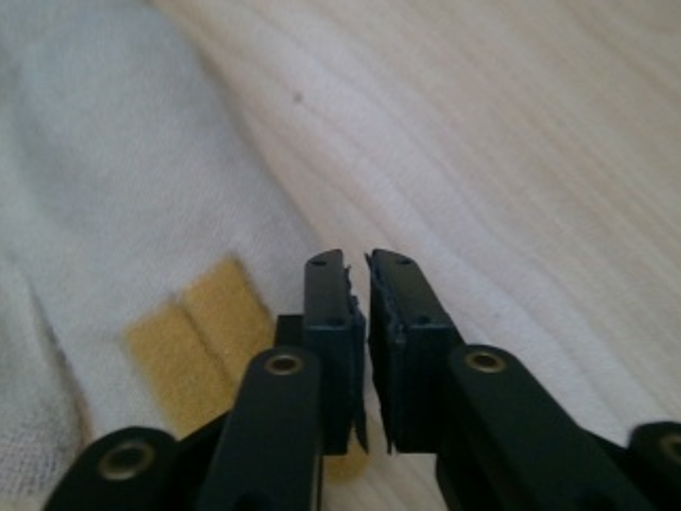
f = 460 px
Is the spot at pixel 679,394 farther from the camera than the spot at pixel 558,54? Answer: No
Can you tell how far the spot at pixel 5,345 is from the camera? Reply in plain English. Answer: About 0.124 metres from the camera.
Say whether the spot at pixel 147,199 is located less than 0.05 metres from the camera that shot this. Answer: No
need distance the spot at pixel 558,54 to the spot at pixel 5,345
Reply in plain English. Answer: That's roughly 0.196 metres.
